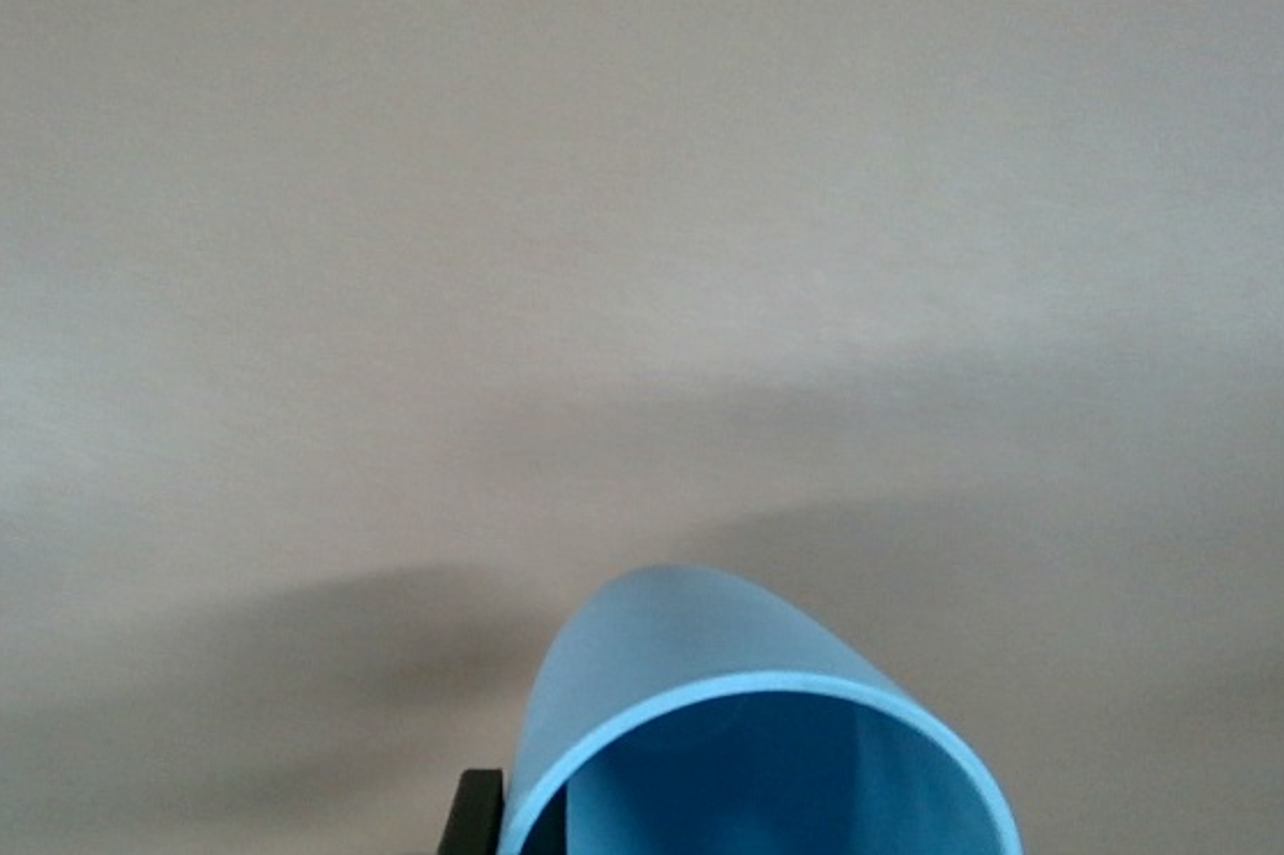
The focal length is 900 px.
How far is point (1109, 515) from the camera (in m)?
0.36
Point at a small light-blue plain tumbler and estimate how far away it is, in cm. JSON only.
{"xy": [736, 759], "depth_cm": 23.5}
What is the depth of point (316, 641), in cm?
30.7
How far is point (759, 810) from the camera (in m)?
0.21
